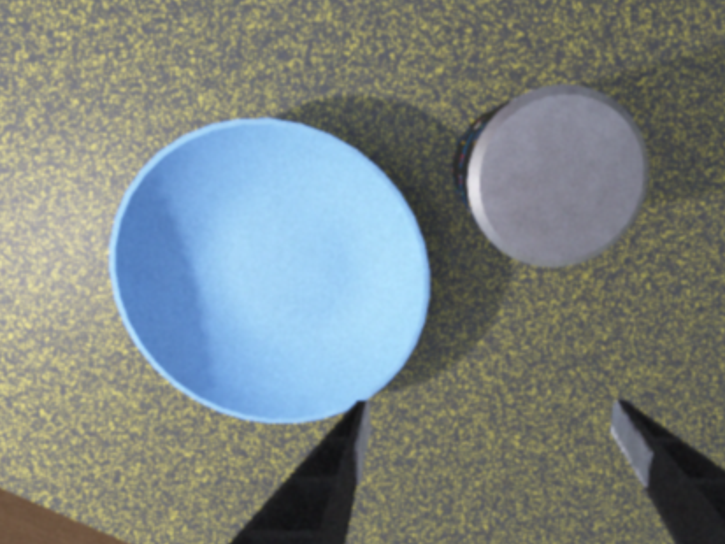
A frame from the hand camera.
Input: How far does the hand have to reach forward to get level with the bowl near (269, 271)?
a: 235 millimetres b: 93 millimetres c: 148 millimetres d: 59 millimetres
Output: c
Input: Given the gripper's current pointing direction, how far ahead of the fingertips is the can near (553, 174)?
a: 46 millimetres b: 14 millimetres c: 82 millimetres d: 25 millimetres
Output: a
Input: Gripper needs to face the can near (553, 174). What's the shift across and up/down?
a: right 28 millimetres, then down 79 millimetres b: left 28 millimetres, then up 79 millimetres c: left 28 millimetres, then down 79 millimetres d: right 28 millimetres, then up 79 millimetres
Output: d
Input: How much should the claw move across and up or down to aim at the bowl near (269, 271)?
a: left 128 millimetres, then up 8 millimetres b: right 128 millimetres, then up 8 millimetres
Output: a
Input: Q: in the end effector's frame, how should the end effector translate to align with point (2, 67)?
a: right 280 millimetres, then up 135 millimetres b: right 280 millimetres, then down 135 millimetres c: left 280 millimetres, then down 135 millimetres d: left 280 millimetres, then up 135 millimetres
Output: d
